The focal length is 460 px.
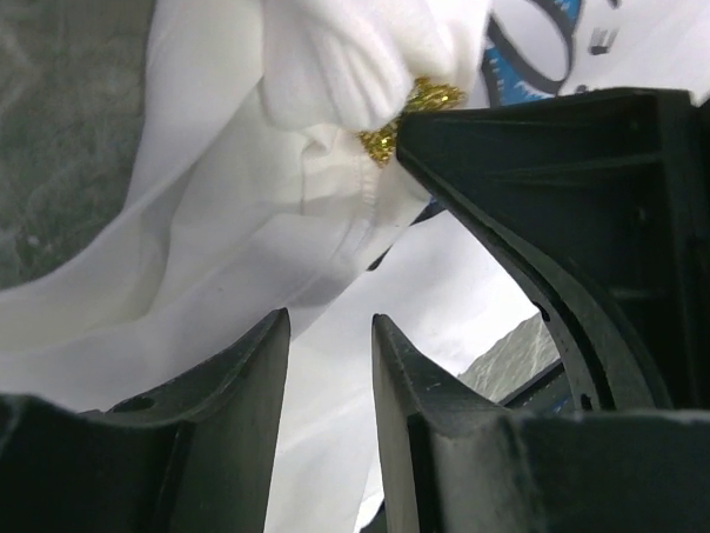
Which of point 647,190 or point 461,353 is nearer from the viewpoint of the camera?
point 647,190

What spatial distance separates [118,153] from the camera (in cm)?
13.3

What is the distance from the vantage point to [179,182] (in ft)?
0.486

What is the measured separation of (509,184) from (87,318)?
144 mm

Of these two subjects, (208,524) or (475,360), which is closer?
(208,524)

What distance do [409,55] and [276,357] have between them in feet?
0.333

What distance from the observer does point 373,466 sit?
322 millimetres

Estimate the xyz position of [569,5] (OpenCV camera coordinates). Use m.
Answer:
(0.107, -0.130, 0.228)

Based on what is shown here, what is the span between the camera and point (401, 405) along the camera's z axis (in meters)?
0.079

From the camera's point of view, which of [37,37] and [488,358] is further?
[488,358]

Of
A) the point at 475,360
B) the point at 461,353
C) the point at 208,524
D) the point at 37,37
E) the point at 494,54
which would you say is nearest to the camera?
the point at 208,524

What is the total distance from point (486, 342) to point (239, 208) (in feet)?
0.797

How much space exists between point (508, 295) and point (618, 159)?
0.208m

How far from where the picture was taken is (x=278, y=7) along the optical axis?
0.430 feet

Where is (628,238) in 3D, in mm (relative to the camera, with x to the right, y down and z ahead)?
(81, -8, 136)

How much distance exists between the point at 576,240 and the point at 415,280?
0.371 ft

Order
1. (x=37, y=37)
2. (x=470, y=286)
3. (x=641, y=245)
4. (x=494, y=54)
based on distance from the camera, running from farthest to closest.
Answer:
(x=470, y=286)
(x=494, y=54)
(x=641, y=245)
(x=37, y=37)

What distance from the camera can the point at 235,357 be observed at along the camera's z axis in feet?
0.333

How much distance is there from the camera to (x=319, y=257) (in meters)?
0.181

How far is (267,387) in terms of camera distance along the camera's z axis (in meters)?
0.116

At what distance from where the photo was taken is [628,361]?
0.397 feet

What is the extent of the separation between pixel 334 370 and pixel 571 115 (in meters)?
0.155

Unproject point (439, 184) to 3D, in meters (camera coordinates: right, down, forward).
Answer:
(0.028, -0.027, 0.153)
